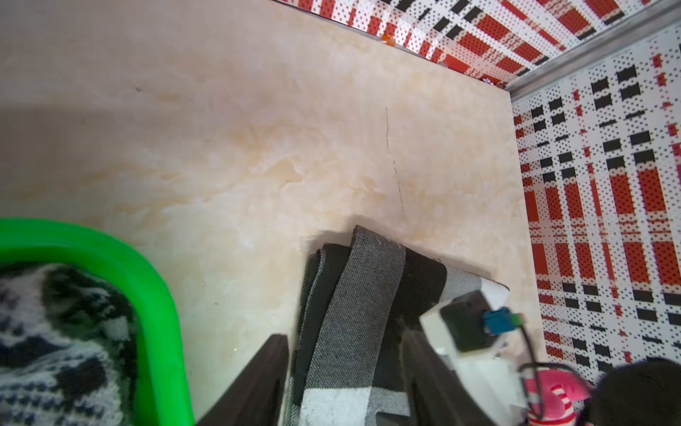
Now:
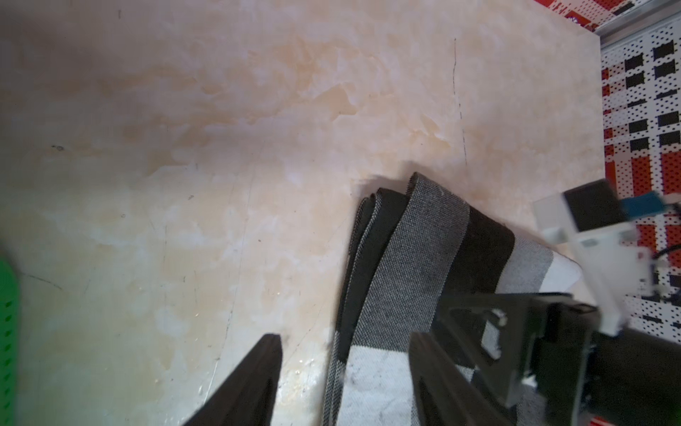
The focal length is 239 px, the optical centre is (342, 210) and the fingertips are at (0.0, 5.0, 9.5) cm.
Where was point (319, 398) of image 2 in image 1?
out of view
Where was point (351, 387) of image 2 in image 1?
out of view
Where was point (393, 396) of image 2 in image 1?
out of view
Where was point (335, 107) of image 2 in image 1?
[283, 177]
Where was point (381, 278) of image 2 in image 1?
[329, 324]
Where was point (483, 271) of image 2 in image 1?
[421, 303]
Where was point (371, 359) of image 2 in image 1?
[324, 399]
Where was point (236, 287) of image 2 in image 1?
[194, 349]
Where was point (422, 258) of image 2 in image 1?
[365, 301]
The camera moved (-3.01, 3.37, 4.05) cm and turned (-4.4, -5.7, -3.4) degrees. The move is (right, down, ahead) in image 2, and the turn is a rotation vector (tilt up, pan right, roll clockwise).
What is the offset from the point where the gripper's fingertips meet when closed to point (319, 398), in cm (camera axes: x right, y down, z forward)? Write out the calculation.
Same point in image 1: out of view, so can't triangulate
Depth ≈ 21.3 cm
Right of the camera ≈ -2.0 cm
Down from the camera ≈ 15.7 cm
From the fingertips = (right, down, depth) − fingertips = (-2.0, 15.7, 21.3) − (0.0, 5.0, 9.5) = (-2.0, 10.7, 11.8) cm
If I closed now, would that point be between the fingertips? no
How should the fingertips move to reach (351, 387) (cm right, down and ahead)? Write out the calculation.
Same point in image 1: out of view, so can't triangulate
Depth ≈ 20.5 cm
Right of the camera ≈ 0.8 cm
Down from the camera ≈ 14.2 cm
From the fingertips = (right, down, depth) − fingertips = (0.8, 14.2, 20.5) − (0.0, 5.0, 9.5) = (0.8, 9.2, 11.0) cm
If I closed now, would that point be between the fingertips? no
